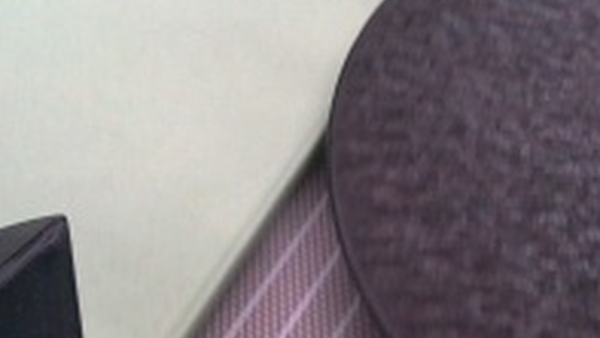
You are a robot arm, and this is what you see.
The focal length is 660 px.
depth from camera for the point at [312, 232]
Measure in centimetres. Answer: 19.7 centimetres
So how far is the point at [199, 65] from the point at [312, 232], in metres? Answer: 0.078 metres
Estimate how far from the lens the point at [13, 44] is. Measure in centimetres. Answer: 25.2 centimetres
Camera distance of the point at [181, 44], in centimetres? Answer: 24.4 centimetres
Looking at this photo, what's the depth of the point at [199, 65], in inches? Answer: 9.3 inches
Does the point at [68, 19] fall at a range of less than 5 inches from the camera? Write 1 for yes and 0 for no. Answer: 0
